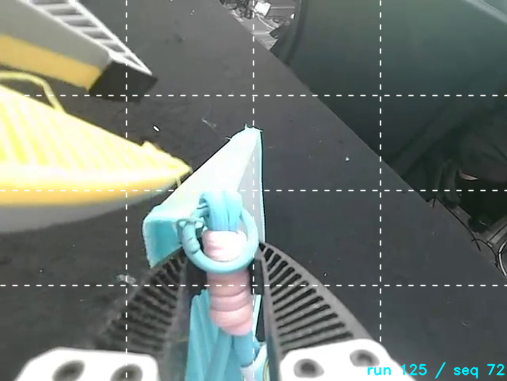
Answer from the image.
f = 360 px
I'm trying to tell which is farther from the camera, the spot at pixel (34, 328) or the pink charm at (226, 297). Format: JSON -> {"estimate": "spot at pixel (34, 328)"}
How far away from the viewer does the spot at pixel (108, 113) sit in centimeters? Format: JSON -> {"estimate_cm": 37.9}
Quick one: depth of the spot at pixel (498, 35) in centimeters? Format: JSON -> {"estimate_cm": 52.0}
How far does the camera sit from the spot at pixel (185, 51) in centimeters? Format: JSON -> {"estimate_cm": 47.6}
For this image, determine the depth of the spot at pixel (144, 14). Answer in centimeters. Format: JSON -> {"estimate_cm": 50.3}
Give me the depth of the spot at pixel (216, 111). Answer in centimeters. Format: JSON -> {"estimate_cm": 42.3}
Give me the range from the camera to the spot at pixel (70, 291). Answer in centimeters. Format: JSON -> {"estimate_cm": 27.4}
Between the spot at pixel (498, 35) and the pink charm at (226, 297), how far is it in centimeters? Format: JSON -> {"estimate_cm": 60.4}
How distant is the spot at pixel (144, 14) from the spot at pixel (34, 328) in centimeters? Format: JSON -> {"estimate_cm": 42.2}
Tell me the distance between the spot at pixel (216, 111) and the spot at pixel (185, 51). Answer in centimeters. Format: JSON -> {"estimate_cm": 11.4}
